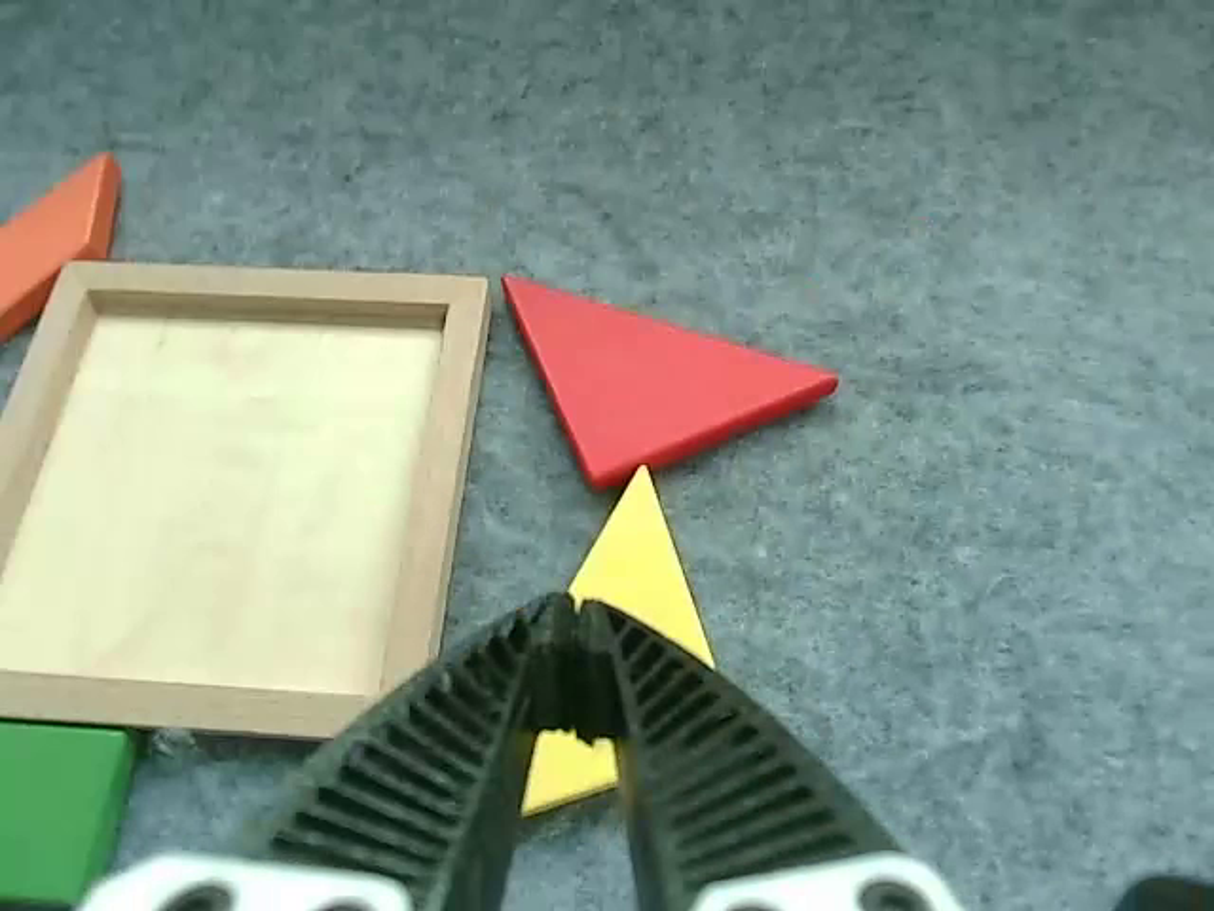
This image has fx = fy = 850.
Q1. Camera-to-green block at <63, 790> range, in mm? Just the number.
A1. 182

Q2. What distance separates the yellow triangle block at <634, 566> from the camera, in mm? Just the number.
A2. 197

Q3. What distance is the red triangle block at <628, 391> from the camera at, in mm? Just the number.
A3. 215

